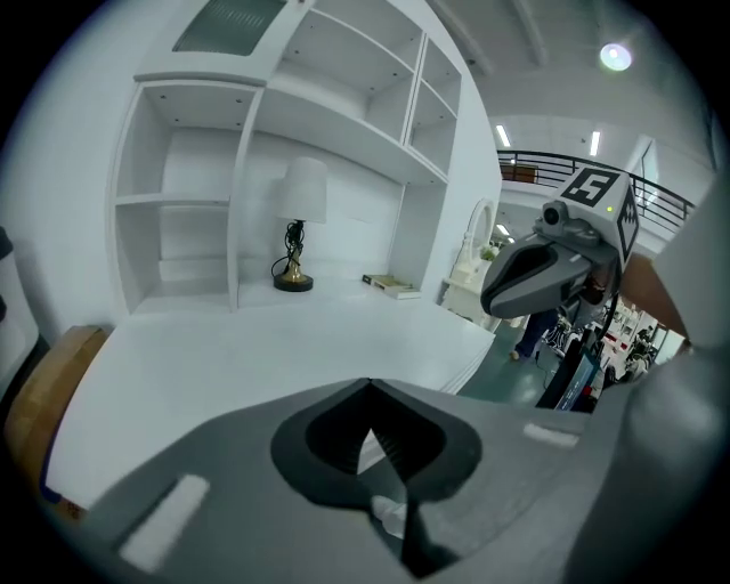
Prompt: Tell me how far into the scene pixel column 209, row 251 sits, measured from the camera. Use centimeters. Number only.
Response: 43.1

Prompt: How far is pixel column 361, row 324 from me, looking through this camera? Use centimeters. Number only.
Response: 42.4

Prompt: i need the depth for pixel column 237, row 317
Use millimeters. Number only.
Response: 331

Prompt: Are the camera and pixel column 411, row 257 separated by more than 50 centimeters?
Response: Yes

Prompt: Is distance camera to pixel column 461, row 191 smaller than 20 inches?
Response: No

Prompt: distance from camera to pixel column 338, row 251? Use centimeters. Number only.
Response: 71.6

